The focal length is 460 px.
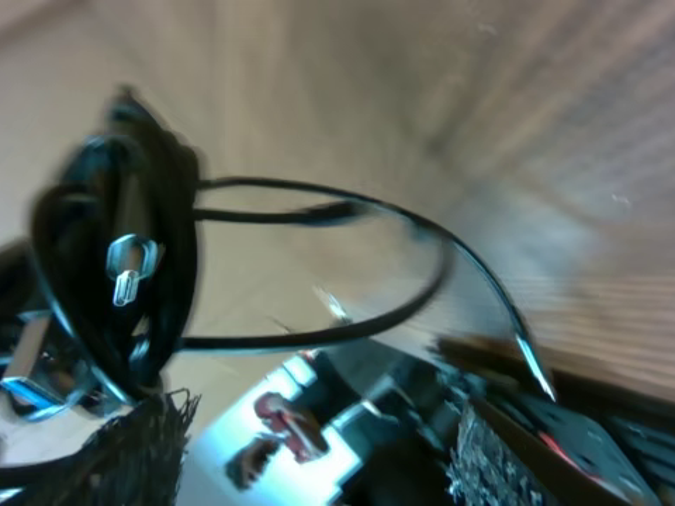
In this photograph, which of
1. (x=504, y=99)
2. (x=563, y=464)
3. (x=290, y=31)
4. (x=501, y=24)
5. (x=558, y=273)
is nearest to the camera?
(x=563, y=464)

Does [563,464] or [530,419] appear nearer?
[563,464]

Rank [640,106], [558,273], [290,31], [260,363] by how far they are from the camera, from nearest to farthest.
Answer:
[640,106]
[558,273]
[290,31]
[260,363]

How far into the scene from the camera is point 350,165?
371mm

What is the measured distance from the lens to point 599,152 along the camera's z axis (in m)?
0.17

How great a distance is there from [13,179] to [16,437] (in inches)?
17.62

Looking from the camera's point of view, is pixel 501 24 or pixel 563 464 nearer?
pixel 563 464

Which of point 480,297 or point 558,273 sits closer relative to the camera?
point 558,273

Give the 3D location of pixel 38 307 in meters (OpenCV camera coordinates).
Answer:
(-0.101, 0.018, 0.151)

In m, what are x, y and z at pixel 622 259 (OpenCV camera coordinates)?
(0.123, 0.003, 0.200)

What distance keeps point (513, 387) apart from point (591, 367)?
0.06 metres

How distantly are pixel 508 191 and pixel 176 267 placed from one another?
163 mm

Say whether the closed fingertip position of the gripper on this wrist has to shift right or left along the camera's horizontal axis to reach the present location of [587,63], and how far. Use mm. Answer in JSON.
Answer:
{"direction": "right", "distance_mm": 86}

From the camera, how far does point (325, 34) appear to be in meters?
0.27

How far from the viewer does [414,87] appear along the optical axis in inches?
9.29

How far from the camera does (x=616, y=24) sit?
13.7 centimetres

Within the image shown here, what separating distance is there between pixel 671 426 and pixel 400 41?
23.4 centimetres

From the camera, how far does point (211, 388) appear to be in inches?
32.97

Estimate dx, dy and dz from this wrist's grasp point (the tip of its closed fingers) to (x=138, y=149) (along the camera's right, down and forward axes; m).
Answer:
(-0.069, -0.072, 0.068)

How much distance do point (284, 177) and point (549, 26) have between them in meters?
0.43

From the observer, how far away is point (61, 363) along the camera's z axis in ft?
0.49

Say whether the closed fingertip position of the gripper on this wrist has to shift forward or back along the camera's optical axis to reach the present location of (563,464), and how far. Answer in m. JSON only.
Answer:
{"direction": "back", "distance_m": 0.028}

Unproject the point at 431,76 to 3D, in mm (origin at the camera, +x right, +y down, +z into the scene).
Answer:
(45, -85, 220)

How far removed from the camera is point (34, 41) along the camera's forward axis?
78.4 centimetres

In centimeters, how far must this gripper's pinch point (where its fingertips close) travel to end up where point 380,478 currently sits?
25.2

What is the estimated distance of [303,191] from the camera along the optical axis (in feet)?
1.78

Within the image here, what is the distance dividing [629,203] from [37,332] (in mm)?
218
